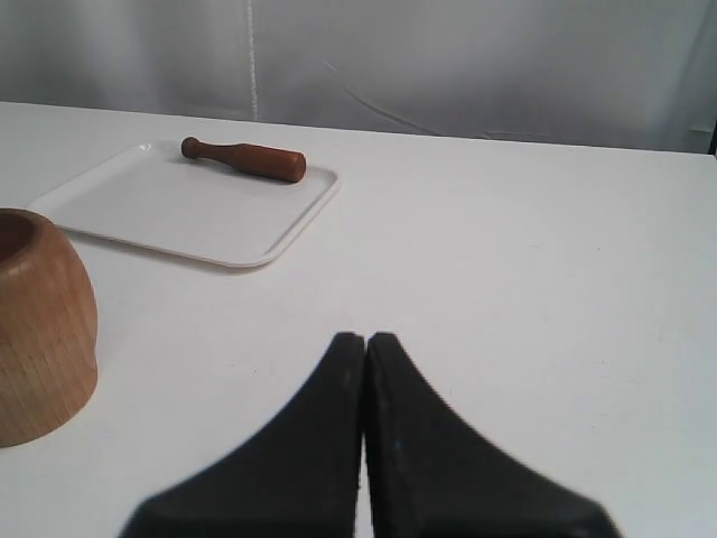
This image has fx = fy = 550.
How far is the surface at (674, 186) from where the picture was taken?
=> ~605 mm.
Where along the depth axis is the surface at (149, 351), counting from the camera?
=> ~385 mm.
Give me the range from the camera to the surface at (710, 224).
=> ~536 mm.
